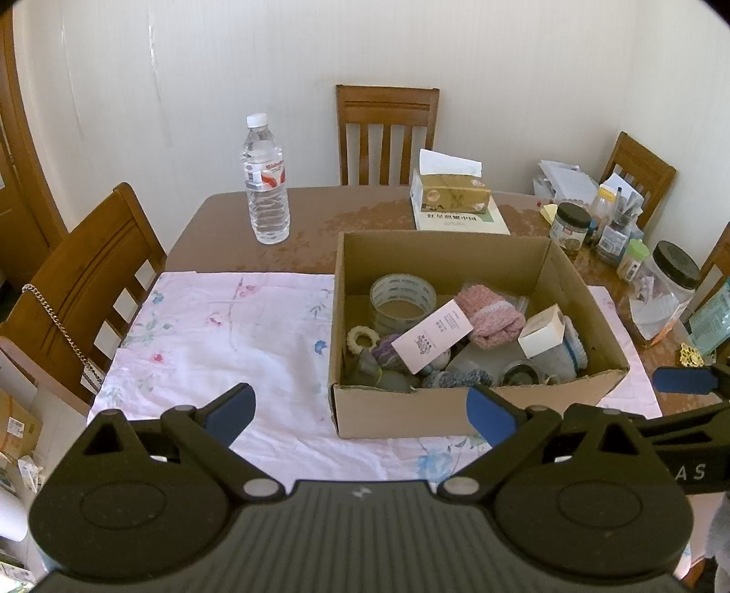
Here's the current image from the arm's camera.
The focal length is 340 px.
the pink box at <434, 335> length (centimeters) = 7.8
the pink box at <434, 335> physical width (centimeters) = 3.9
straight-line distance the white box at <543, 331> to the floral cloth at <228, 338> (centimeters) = 36.3
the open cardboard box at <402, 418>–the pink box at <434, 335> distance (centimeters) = 8.9
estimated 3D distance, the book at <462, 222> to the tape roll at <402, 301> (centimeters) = 22.3
